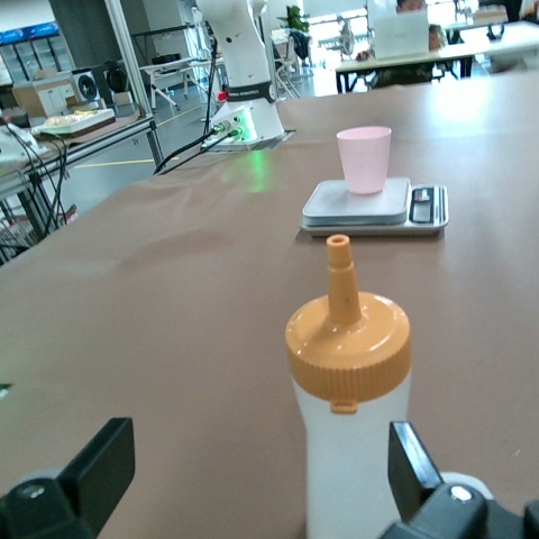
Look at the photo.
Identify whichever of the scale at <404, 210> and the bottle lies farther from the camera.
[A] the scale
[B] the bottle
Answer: [A]
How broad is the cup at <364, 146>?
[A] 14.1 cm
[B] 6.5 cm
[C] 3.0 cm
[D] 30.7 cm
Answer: [B]
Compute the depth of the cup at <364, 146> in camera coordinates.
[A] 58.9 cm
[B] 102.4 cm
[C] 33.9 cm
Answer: [A]
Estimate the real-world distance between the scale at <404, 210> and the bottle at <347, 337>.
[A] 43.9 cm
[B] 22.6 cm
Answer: [A]
